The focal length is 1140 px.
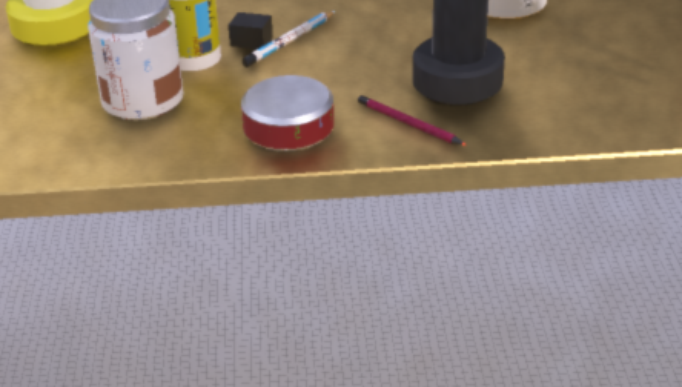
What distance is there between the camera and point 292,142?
1022 mm

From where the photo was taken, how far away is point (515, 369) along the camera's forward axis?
6.705 ft

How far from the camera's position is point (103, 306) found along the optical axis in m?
2.20

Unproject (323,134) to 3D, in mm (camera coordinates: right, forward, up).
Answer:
(-16, 1036, 54)

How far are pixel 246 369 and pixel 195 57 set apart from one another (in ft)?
3.32

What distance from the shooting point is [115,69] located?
1046mm

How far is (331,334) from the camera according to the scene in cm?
212.4

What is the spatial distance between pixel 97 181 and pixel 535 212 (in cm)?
154.4

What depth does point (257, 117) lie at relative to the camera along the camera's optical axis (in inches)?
40.13

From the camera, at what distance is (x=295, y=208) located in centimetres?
244.6

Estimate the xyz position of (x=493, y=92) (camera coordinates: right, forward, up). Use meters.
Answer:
(0.143, 1.092, 0.095)

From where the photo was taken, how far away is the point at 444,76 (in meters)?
1.07

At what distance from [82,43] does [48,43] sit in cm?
3.6

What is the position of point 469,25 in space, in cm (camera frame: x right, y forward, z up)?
(11.6, 105.6, 15.4)

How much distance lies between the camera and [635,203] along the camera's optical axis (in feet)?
7.98
